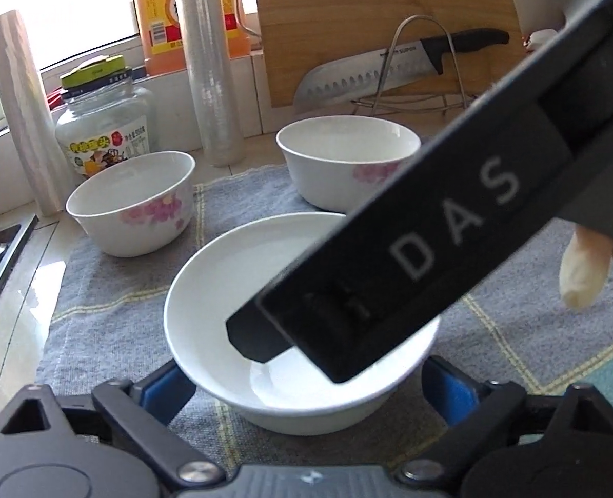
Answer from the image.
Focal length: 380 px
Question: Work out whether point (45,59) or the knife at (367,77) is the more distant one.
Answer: Probably point (45,59).

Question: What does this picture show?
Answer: A gripper's jaws are around a white bowl on a cloth, with two more bowls, a jar and a knife behind it and a black bar marked "DAS" in front.

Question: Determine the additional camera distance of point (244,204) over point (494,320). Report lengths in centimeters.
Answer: 13.3 cm farther.

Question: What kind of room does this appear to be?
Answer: A kitchen

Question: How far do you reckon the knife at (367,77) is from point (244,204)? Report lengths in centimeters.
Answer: Straight line: 20.5 cm.

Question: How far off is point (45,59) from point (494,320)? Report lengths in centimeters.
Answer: About 68.3 cm apart.

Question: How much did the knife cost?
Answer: I can't tell the knife's price from the photo.

